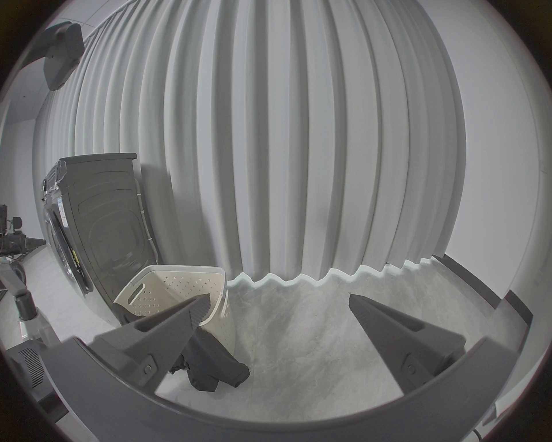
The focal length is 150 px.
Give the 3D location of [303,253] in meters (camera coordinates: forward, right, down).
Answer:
(0.909, 0.172, 0.201)

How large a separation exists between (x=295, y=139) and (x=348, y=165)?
0.333 meters

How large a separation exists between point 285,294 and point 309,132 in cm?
90.6

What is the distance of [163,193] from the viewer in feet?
2.503

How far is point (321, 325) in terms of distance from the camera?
62.0cm

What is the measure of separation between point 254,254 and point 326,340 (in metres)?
0.571

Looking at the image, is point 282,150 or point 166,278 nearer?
point 166,278

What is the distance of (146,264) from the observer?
632 millimetres

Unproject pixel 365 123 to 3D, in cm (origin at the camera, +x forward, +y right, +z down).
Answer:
(62.0, 46.3, -50.5)

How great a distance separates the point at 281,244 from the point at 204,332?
0.601 meters

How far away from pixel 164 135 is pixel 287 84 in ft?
2.398

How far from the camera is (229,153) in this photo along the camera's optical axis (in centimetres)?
71.5

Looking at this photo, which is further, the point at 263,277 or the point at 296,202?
the point at 263,277

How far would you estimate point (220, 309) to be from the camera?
1.223 feet

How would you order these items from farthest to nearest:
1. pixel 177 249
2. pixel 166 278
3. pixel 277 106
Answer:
pixel 177 249 > pixel 277 106 > pixel 166 278

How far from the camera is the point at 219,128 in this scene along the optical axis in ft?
2.089

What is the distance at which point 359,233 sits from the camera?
81.3cm

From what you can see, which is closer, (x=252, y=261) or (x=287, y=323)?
(x=287, y=323)

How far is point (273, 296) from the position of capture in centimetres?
81.9

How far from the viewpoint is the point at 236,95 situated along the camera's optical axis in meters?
0.595

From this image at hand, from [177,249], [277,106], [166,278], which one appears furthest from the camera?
[177,249]

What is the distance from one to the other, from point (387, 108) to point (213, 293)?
4.230 ft

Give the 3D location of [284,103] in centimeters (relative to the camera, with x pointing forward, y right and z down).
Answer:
(59.6, 3.9, -55.6)
